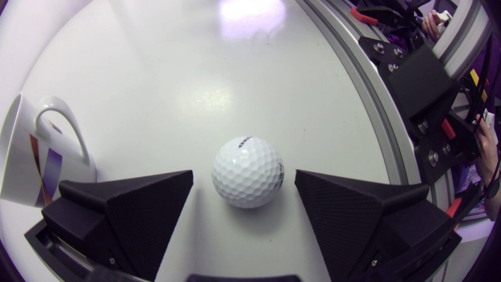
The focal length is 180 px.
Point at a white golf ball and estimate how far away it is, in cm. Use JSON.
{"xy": [247, 170], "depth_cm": 8.8}
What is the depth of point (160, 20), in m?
0.223
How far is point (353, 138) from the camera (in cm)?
13.7
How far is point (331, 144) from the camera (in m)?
0.135
